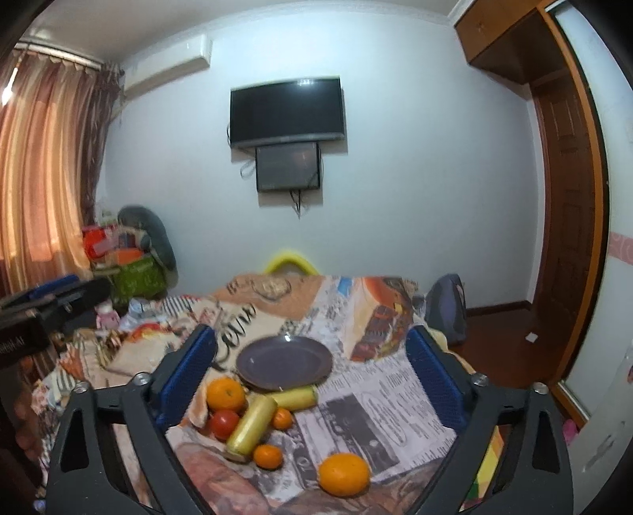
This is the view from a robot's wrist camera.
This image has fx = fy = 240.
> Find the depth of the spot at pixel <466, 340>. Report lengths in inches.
~53.7 inches
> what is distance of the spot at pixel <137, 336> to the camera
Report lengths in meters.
~0.479 meters
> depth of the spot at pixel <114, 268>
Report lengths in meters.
~1.226 meters
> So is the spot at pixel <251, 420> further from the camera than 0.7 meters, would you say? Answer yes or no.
No
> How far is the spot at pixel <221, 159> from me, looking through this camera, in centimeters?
~146.5 centimeters
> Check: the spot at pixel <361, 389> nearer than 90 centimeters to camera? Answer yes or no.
Yes
